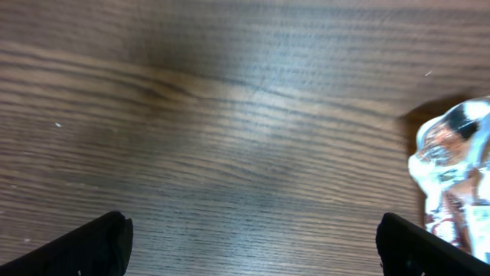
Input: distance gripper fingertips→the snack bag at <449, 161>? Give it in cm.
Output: 14.8 centimeters
